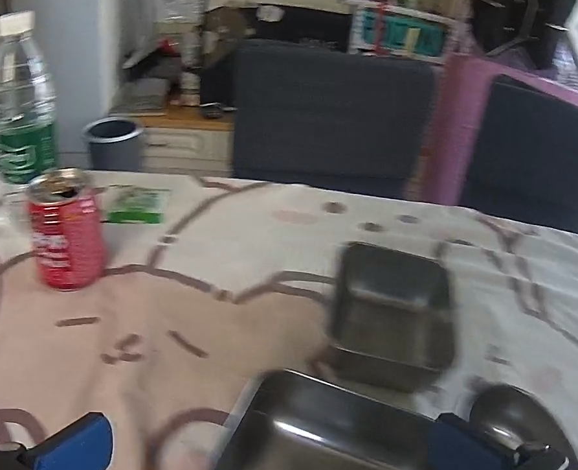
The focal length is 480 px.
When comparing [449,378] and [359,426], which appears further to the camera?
[449,378]

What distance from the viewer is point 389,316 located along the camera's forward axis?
1.411 ft

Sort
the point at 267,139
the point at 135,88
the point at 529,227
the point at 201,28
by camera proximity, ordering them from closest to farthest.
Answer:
the point at 529,227, the point at 267,139, the point at 201,28, the point at 135,88

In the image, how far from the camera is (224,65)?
2.011m

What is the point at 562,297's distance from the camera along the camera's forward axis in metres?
0.490

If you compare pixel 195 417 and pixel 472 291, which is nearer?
pixel 195 417

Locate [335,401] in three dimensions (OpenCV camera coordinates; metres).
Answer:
(0.031, 0.108, 0.301)

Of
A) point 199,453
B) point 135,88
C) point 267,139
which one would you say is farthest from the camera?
point 135,88

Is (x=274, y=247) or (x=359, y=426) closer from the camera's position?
(x=359, y=426)

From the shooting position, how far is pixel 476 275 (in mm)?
499

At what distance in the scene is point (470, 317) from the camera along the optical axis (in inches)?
17.41

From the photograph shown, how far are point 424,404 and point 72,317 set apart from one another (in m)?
0.298

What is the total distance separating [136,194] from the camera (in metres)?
0.540

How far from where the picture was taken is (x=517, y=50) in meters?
1.753

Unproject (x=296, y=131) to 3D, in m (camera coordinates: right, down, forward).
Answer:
(0.016, -0.198, 0.918)

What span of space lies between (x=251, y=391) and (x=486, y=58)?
6.227 ft

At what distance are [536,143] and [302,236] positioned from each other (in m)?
0.760

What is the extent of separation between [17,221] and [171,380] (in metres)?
0.272

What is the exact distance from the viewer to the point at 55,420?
0.960 feet

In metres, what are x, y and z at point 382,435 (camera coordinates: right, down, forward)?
(0.063, 0.131, 0.297)

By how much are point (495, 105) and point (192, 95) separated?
5.027 ft

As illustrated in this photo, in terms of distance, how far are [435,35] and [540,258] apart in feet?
5.154

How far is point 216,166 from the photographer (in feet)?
6.879
